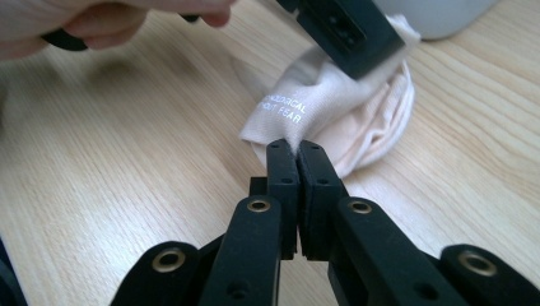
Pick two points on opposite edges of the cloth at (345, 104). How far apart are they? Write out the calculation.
True span ≈ 5.8 cm
Opposite edges: (302, 55), (387, 151)
Span in the image = √((387 - 302)² + (151 - 55)²) = 128 px
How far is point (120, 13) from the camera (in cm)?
11.3
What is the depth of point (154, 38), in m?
0.175
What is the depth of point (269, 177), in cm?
7.8
